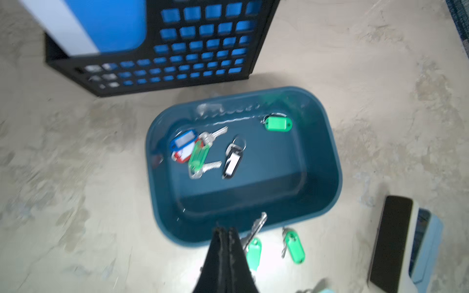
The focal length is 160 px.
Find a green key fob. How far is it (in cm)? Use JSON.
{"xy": [276, 123], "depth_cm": 27.6}
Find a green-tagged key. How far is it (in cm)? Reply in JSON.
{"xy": [292, 242], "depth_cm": 25.7}
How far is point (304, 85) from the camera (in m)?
0.299
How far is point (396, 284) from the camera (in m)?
0.231
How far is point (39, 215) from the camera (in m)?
0.235
